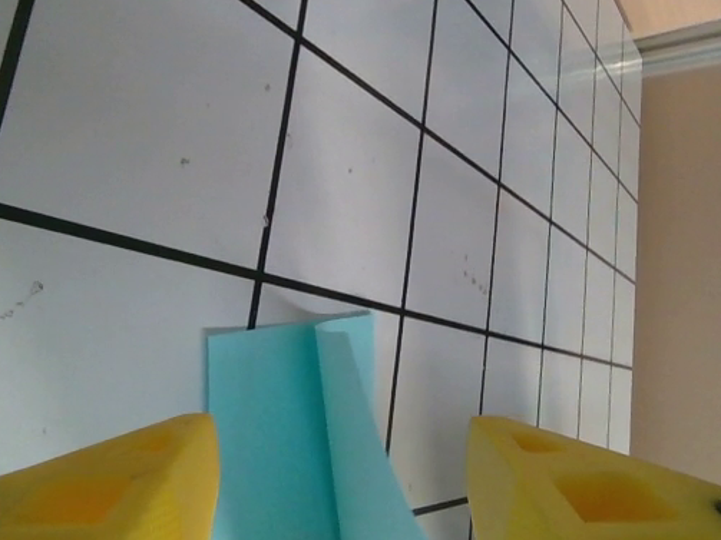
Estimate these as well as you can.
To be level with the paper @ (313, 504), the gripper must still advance 9.1 cm.
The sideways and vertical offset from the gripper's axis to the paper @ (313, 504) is 1.0 cm to the left and 13.1 cm down.
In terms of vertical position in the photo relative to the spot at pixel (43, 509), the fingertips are further up.
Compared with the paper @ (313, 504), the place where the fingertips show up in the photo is higher.
